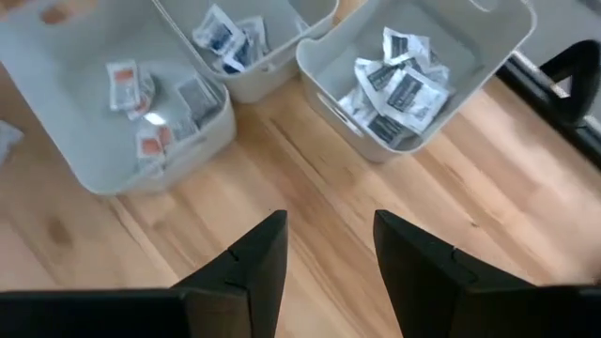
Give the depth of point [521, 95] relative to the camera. 13.3 in
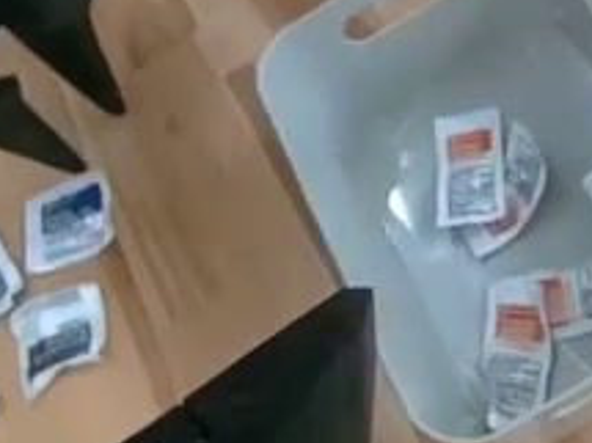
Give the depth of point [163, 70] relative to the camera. 20.3 in
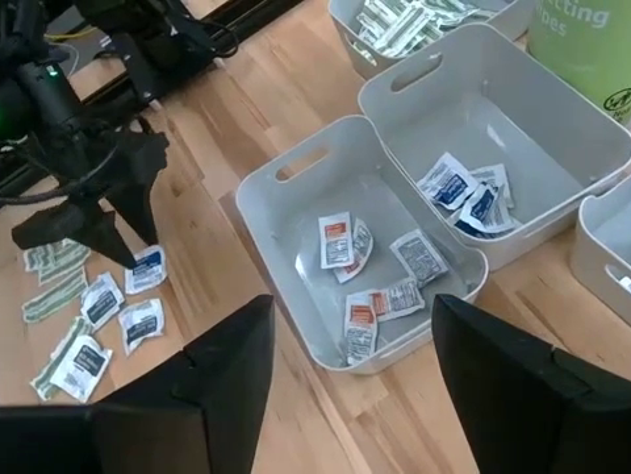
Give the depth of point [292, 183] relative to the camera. 16.2 in
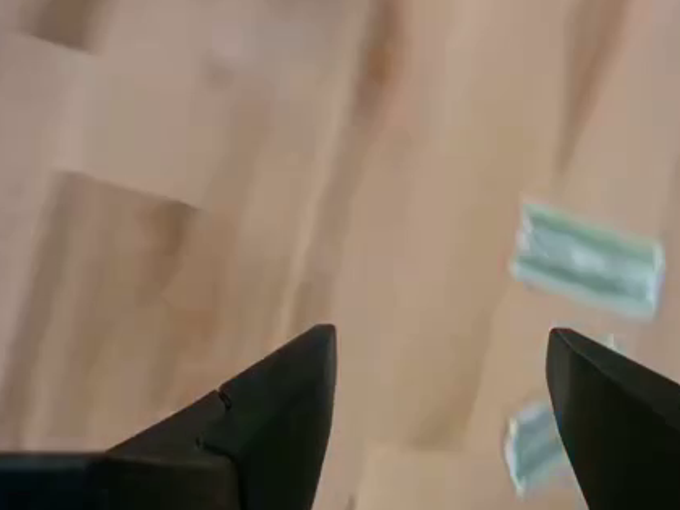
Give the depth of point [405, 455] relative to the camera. 8.6 in
